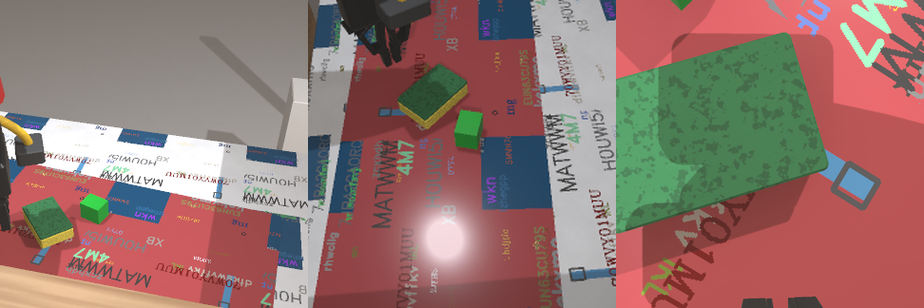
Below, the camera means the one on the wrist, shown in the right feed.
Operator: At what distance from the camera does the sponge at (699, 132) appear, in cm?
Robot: 13.8 centimetres
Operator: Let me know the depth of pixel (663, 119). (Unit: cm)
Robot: 13.7 centimetres
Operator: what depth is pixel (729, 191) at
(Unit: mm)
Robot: 139 millimetres
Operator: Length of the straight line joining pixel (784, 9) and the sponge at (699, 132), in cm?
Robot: 7.8 centimetres
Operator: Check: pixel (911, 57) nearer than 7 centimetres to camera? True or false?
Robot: False
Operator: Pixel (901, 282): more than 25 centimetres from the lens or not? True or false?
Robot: False
